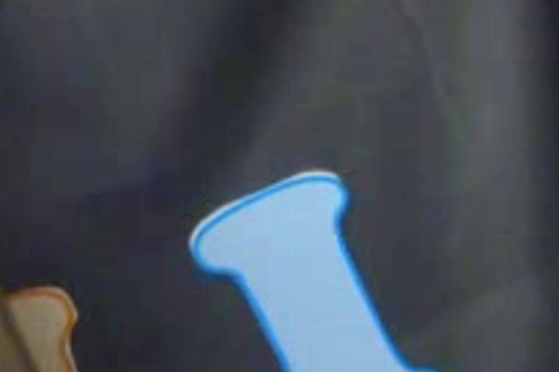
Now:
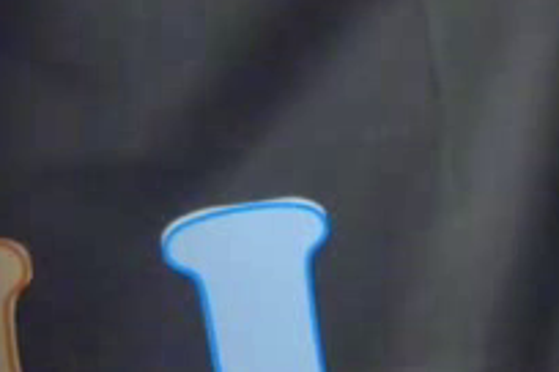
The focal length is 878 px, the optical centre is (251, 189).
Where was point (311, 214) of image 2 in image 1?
[327, 184]
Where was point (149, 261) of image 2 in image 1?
[185, 270]
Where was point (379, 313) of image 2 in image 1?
[423, 260]
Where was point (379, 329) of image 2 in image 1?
[427, 276]
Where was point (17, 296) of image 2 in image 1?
[69, 336]
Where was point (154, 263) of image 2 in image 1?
[191, 271]
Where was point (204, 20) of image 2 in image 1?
[164, 29]
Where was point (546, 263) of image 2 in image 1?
out of view
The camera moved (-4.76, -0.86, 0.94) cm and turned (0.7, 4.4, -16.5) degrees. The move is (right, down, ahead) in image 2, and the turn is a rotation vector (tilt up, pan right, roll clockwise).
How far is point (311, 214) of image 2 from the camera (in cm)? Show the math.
In image 1: (327, 184)
Lens distortion: small
Corrected for the turn = (327, 184) rotated by (-0.7, -4.4, 16.5) degrees = (257, 207)
Shift in x = 257 - 311 = -54 px
Pixels from centre = 257 - 251 = 6 px
Depth = (focal length * move right - pixels from centre * move ahead) / shift = (878 * (-4.76) - 6 * 0.94) / (-54) = (-4179.28 - 5.64) / (-54) = -4184.92 / (-54) = 77.5 cm
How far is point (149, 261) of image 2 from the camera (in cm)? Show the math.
In image 1: (185, 270)
Lens distortion: too large to triangulate
Depth by eye ≈ 72.7 cm
